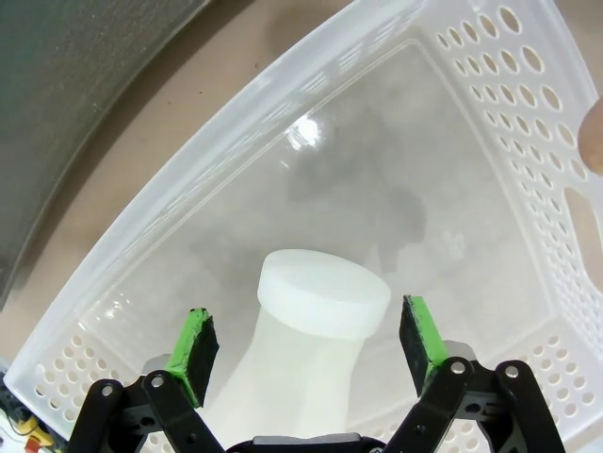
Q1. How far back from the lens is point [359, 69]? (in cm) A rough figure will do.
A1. 12 cm

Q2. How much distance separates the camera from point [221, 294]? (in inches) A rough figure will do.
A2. 7 in

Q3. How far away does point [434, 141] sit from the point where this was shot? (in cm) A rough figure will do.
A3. 13 cm

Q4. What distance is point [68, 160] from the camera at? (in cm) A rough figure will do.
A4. 15 cm

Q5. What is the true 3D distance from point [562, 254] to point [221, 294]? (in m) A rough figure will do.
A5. 0.17 m

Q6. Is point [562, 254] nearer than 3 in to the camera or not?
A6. no

